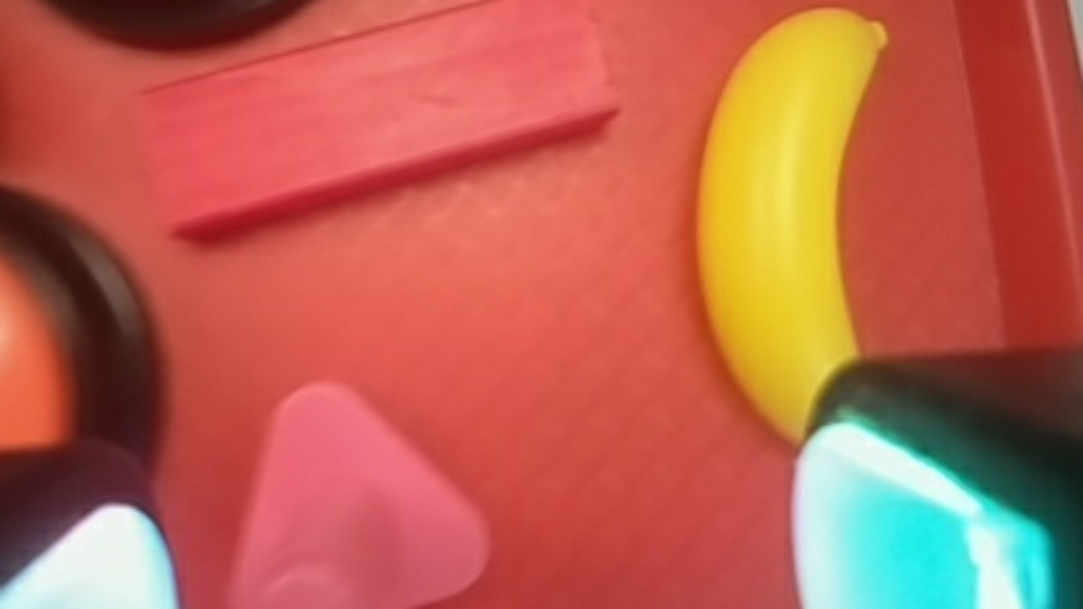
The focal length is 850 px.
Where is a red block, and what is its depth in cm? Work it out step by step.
Pixel: (380, 107)
Edges: (155, 171), (600, 49)
Apparent size = √((600 - 155)² + (171 - 49)²) = 461 px
Physical size ≈ 9.1 cm
Distance = focal length · physical size / apparent size = 850 · 9.1 / 461 = 16.8 cm
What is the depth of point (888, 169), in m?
0.188
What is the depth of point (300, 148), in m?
0.164
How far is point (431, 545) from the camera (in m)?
0.157
